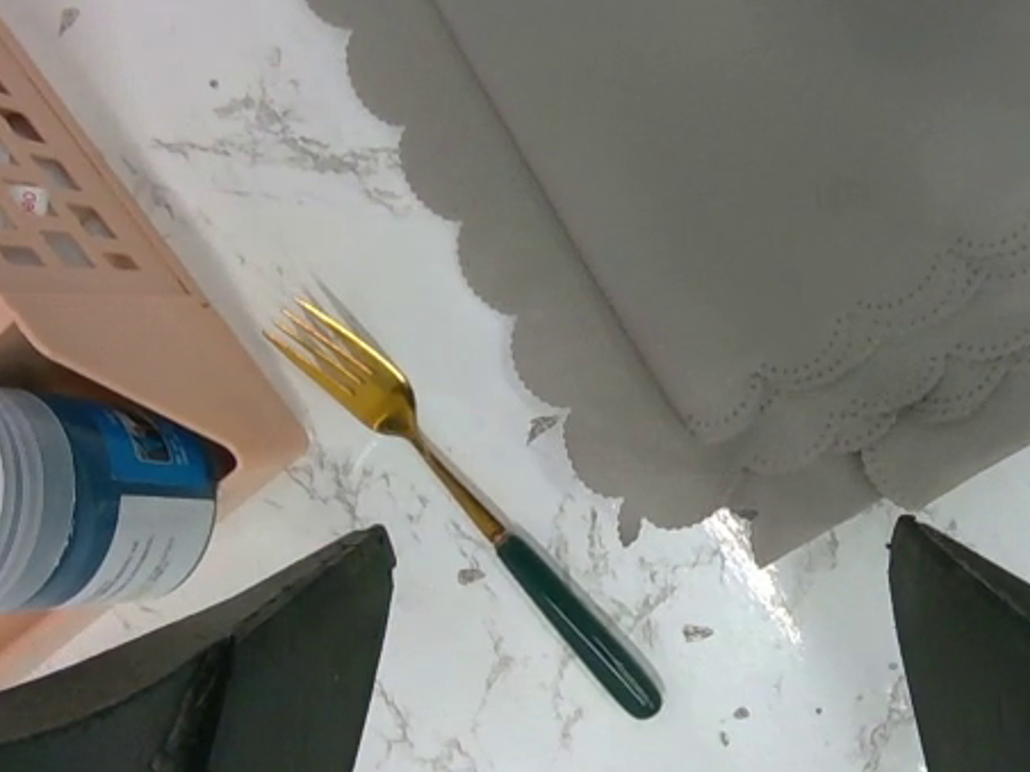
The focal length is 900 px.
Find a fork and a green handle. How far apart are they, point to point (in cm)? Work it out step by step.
Fork: at (327, 351), depth ≈ 32.1 cm
Green handle: at (600, 647), depth ≈ 31.6 cm
Difference in the image plane ≈ 14.4 cm
Depth difference = 32.1 - 31.6 = 0.5 cm
Distance = √(difference in the image plane² + depth difference²) = √(14.4² + 0.5²) = 14.4 cm
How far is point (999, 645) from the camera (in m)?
0.102
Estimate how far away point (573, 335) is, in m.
0.307
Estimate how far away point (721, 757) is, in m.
0.323
